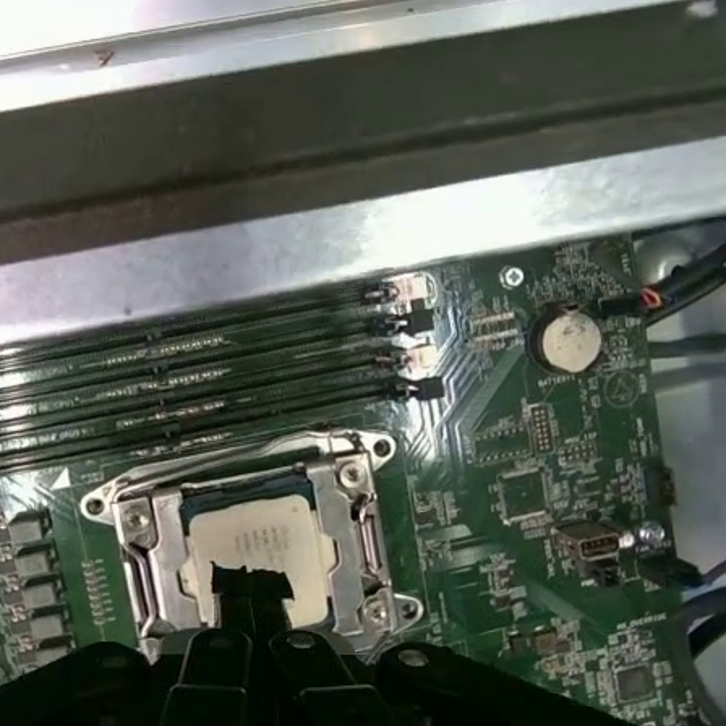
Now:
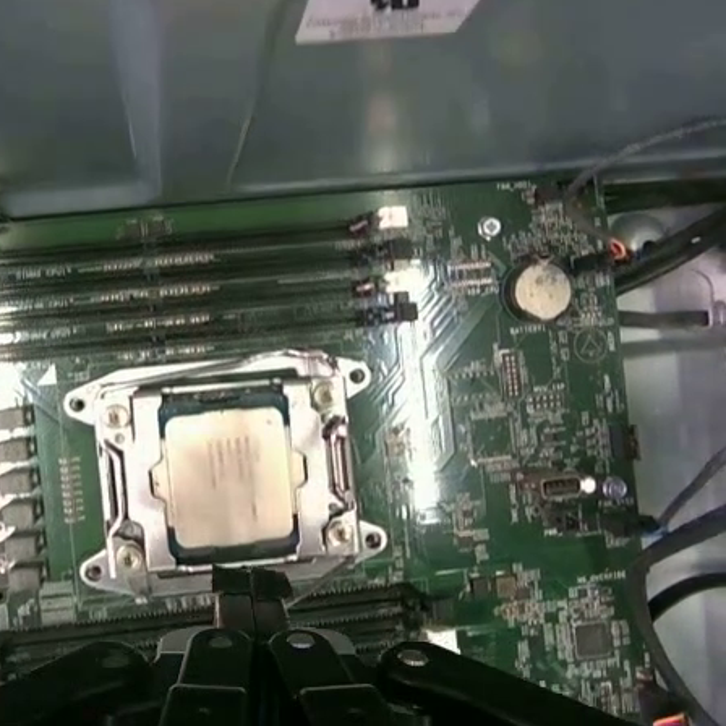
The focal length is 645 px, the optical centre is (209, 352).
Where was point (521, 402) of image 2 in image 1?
[552, 456]
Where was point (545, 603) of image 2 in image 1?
[585, 653]
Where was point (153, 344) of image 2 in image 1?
[167, 438]
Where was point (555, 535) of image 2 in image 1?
[592, 586]
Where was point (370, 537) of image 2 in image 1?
[406, 607]
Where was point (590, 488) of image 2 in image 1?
[628, 543]
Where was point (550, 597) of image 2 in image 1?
[589, 646]
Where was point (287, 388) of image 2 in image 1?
[311, 471]
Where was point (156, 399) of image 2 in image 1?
[176, 496]
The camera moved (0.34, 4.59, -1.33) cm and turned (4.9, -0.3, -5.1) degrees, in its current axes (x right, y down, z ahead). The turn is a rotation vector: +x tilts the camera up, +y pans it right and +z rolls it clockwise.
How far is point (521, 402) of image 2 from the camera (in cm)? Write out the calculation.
Match in image 1: (552, 456)
Lens distortion: small
Corrected for the turn = (552, 456) rotated by (-4.9, 0.3, 5.1) degrees = (550, 545)
Shift in y = 545 - 402 = 143 px
Pixels from centre = 545 - 352 = 193 px
Depth = (focal length × move down - pixels from centre × move ahead) / shift = (645 × 4.59 - 193 × (-1.33)) / 143 = (2960.55 - (-256.69)) / 143 = 3217.24 / 143 = 22.5 cm
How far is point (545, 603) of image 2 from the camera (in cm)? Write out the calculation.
Match in image 1: (585, 653)
Lens distortion: small
Corrected for the turn = (585, 653) rotated by (-4.9, 0.3, 5.1) degrees = (575, 759)
Shift in y = 759 - 603 = 156 px
Pixels from centre = 759 - 352 = 407 px
Depth = (focal length × move down - pixels from centre × move ahead) / shift = (645 × 4.59 - 407 × (-1.33)) / 156 = (2960.55 - (-541.31)) / 156 = 3501.86 / 156 = 22.4 cm
